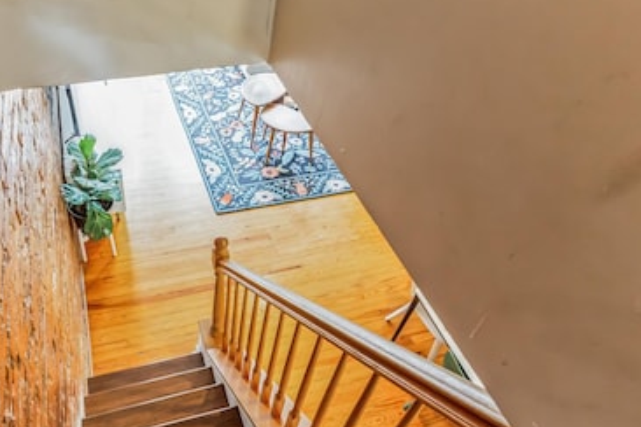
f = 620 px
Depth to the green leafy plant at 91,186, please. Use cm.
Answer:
Approx. 464.4 centimeters.
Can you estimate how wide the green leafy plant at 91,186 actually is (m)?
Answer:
Approx. 0.445 meters.
